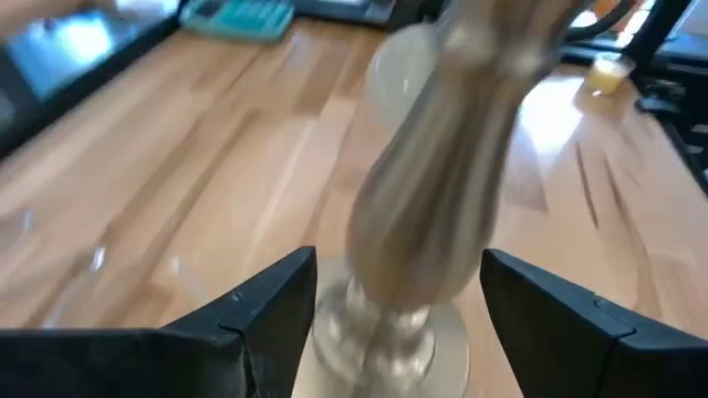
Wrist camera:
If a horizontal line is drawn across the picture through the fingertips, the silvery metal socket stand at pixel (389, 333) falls below it.
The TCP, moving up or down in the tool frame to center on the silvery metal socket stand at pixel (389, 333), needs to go 3 inches down.
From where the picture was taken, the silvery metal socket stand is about 8 inches away.
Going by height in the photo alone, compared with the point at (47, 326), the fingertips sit higher.
